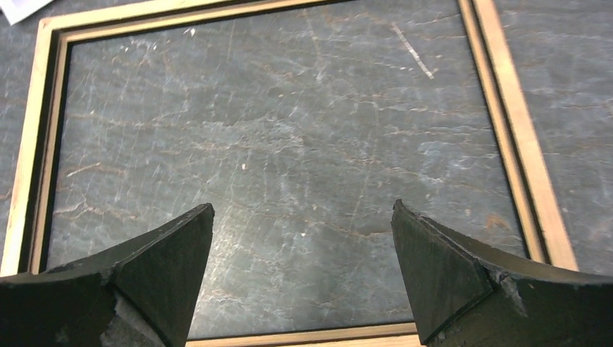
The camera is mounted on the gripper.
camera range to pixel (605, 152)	25.0 centimeters
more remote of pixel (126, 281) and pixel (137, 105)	pixel (137, 105)
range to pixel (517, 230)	24.1 centimeters
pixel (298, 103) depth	28.7 centimeters
